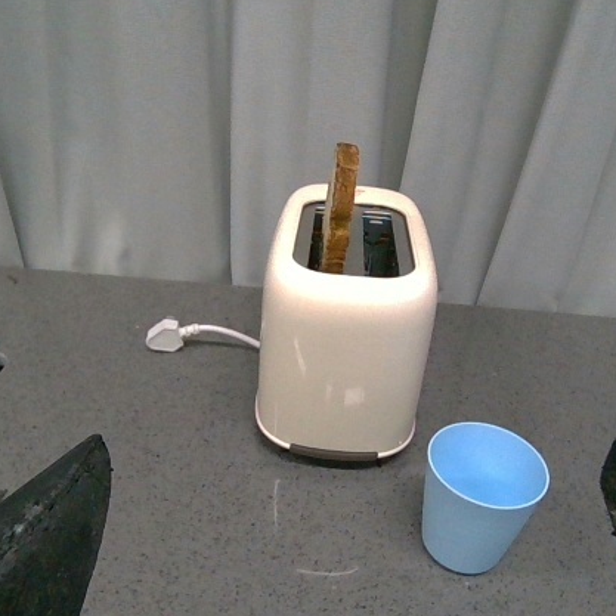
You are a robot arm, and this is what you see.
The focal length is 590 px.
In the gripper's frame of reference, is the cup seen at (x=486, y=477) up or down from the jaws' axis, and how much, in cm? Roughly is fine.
23 down
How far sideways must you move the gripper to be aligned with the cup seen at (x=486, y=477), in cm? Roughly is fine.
13 right
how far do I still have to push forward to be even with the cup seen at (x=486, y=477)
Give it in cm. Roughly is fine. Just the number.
25
